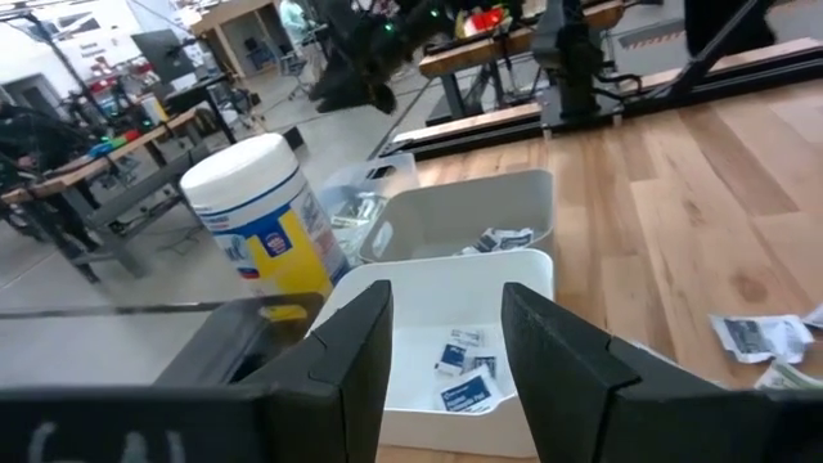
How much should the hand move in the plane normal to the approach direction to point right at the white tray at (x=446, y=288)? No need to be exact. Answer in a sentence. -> It's 0.02 metres right and 0.12 metres down in the gripper's frame.
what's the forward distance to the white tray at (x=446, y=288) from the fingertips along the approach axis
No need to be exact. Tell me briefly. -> I'd say 0.25 metres.
